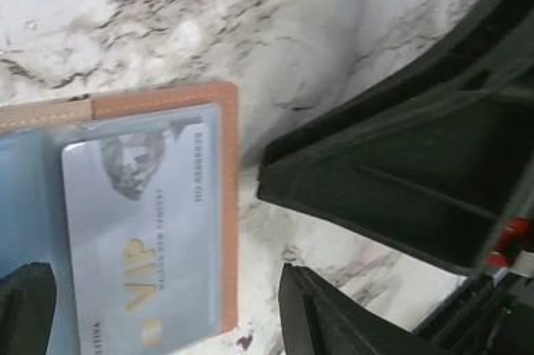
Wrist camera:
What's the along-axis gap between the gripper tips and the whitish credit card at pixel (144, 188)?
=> 3.9 cm.
